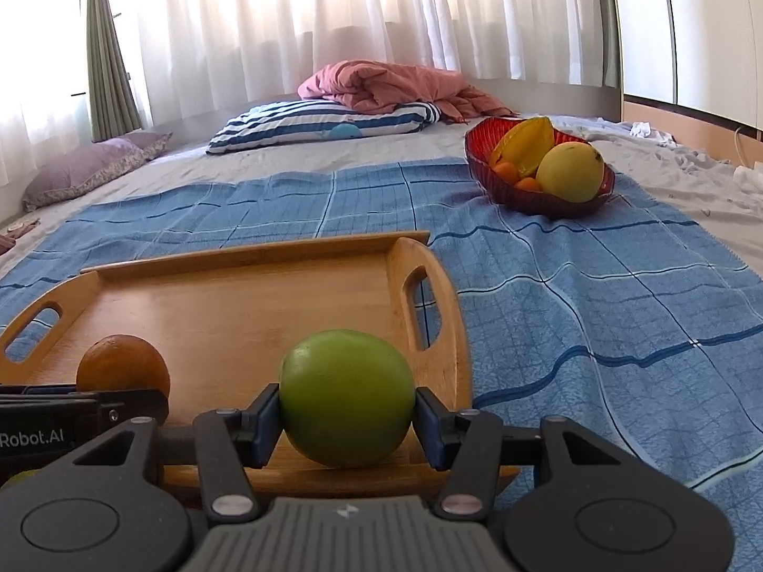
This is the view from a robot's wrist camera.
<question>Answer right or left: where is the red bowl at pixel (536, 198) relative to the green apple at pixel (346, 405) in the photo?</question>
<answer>right</answer>
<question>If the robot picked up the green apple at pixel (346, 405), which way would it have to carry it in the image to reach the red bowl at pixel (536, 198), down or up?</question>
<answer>up</answer>
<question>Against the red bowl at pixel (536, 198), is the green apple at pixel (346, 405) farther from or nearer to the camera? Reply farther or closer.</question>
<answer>closer</answer>
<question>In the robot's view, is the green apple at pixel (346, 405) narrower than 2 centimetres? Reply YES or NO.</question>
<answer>NO.</answer>
